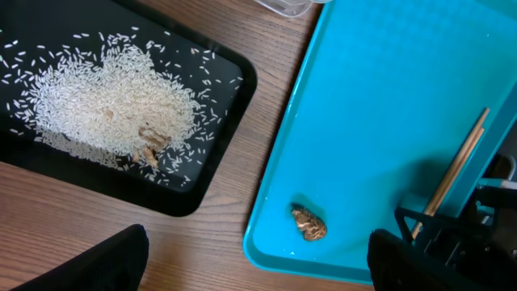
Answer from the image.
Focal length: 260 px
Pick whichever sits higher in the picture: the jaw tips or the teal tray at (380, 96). the teal tray at (380, 96)
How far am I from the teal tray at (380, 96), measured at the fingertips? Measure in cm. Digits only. 28.5
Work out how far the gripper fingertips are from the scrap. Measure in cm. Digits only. 25.1
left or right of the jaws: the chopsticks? right
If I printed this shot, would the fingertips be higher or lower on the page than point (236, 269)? higher
